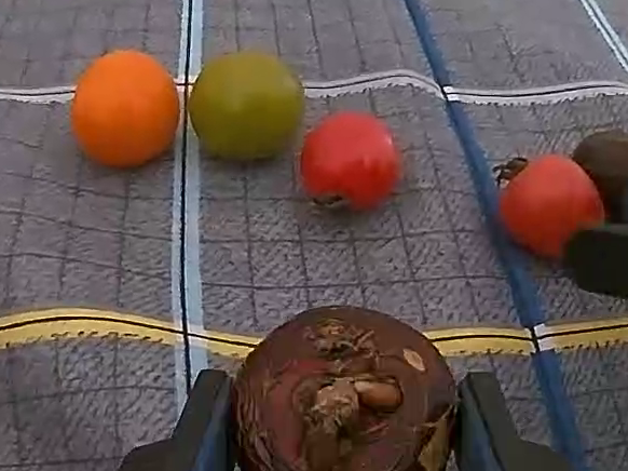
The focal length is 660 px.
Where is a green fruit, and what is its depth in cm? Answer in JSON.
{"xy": [246, 98], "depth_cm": 20.2}
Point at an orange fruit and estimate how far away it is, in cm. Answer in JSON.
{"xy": [126, 98], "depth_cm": 19.6}
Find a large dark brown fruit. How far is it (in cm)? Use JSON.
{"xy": [342, 405], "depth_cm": 9.9}
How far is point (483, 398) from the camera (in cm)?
10.2
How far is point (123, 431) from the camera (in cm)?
15.5
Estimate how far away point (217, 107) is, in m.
0.202
